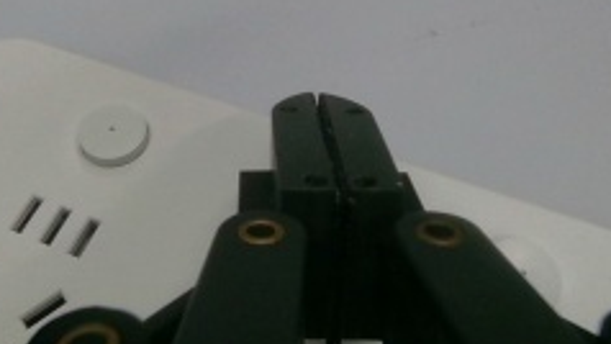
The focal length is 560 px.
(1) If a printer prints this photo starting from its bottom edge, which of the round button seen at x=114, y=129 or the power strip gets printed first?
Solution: The power strip
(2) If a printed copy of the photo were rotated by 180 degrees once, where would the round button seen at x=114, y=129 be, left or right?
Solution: Right
